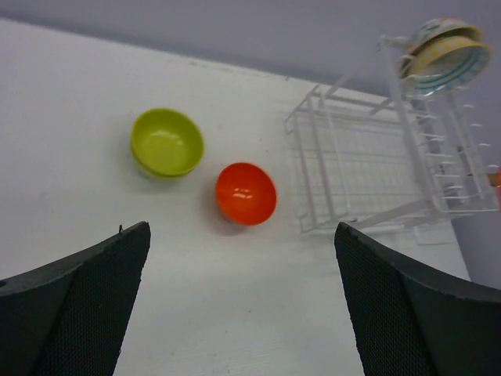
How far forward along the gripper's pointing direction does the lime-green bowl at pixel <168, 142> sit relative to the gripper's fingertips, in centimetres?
approximately 32.5 centimetres
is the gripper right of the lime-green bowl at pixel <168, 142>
yes
